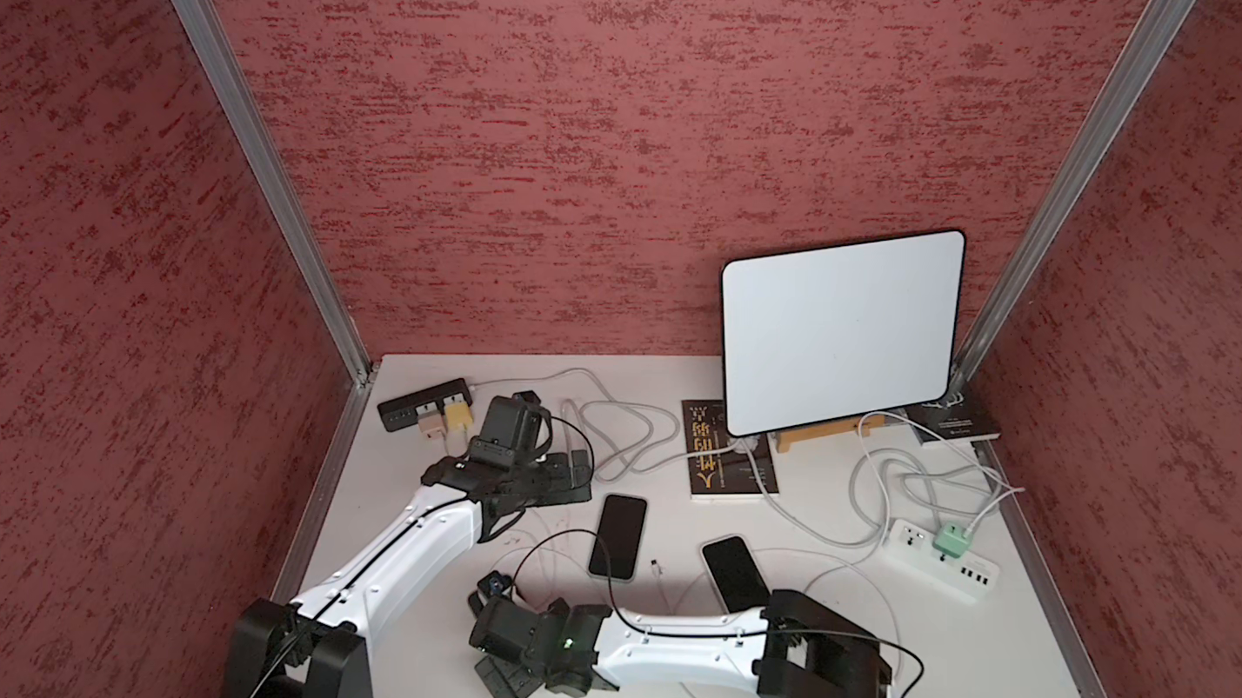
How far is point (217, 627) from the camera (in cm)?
85.1
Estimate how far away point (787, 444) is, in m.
1.10
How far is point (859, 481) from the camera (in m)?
1.07
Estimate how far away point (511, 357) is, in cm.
124.8
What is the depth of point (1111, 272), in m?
0.90
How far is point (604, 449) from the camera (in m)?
1.11
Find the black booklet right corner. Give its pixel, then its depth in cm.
(958, 418), 114.2 cm
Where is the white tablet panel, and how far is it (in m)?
(843, 331), 1.028 m
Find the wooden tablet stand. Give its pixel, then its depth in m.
(784, 441), 1.087 m
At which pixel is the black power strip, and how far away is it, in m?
(400, 413), 1.115 m
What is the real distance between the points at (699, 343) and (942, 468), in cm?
49.0
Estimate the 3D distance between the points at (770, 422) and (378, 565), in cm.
71.4
